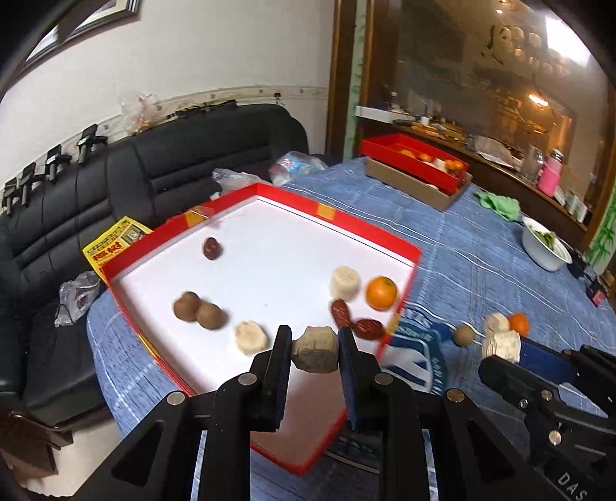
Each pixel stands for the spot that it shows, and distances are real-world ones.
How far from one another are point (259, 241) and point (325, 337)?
0.193m

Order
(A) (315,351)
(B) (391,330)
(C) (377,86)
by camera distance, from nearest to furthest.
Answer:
(A) (315,351), (B) (391,330), (C) (377,86)

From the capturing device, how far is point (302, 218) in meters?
0.328

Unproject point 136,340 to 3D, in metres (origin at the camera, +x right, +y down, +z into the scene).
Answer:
(-0.154, 0.059, 0.163)

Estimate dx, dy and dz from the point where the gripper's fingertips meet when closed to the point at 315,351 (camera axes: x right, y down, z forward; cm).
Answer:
(0.3, 0.1, -2.4)

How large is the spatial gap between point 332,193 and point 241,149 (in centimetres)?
84.3

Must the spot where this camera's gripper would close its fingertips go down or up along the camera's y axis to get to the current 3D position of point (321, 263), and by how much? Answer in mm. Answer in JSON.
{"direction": "up", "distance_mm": 46}

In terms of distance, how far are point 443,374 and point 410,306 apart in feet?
0.265

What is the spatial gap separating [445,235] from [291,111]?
137.7 centimetres

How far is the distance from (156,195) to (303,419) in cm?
103.1

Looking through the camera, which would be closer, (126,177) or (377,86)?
(126,177)

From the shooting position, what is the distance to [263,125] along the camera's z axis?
1.024 meters

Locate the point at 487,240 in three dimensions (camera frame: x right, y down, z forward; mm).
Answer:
(332, -62, 348)

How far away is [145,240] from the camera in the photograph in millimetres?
220

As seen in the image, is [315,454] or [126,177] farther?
[126,177]

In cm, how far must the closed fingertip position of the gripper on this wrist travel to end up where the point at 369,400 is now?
6.2

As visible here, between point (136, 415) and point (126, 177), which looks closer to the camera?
point (136, 415)

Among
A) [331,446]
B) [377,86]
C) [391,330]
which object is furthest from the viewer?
[377,86]

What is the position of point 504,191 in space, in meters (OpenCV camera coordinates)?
(0.725, -0.305, 0.619)

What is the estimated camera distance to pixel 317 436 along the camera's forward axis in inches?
5.36

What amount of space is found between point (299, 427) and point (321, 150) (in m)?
1.710

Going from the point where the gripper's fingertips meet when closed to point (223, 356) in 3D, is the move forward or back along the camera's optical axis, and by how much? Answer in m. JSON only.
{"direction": "forward", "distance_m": 0.040}

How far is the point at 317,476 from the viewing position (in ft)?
0.379

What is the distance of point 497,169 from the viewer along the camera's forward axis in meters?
0.605

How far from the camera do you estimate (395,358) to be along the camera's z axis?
0.187 meters

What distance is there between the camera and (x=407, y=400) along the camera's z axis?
6.6cm

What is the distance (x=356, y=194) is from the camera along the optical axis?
412mm
